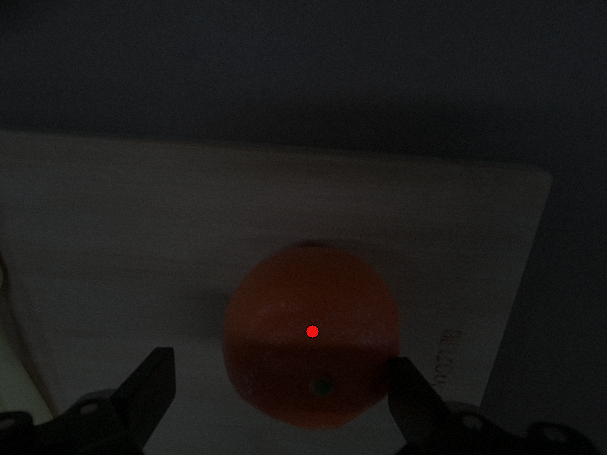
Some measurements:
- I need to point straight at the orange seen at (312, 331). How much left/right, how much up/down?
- 13 mm to the right, 30 mm up
